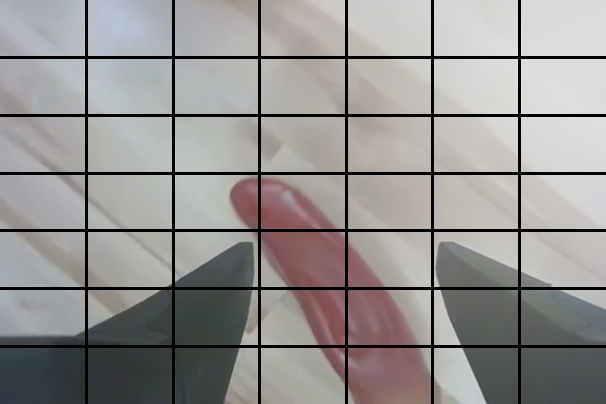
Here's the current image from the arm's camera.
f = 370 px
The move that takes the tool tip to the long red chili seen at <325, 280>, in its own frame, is 0.008m left, 0.026m down and 0.029m forward.
